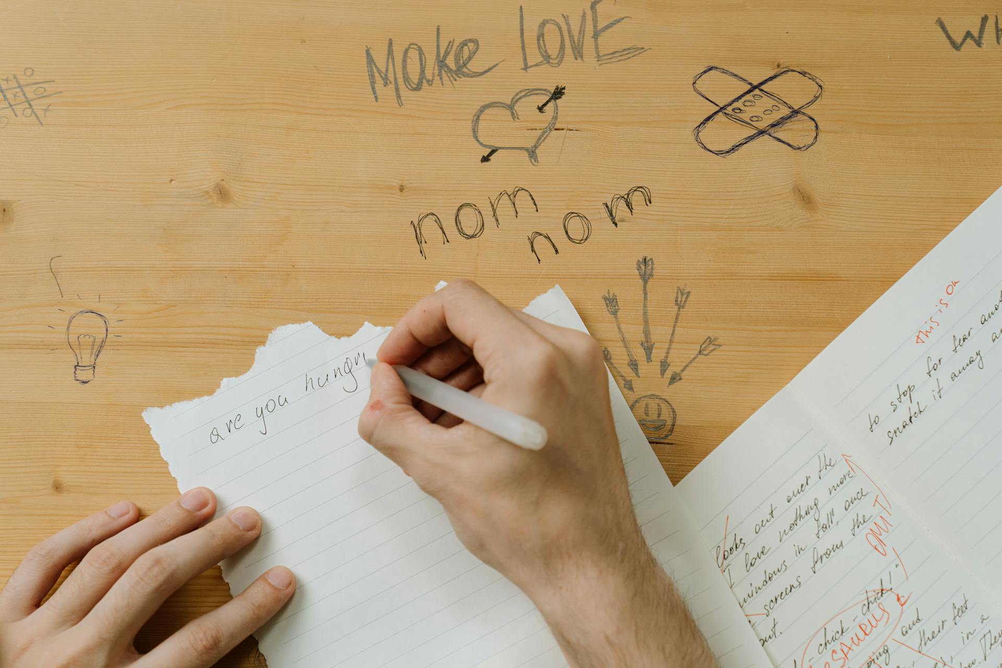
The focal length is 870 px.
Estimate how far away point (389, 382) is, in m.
0.552
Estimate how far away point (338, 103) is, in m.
0.650
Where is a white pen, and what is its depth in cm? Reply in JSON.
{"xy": [472, 409], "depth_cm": 51.6}
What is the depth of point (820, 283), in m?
0.643
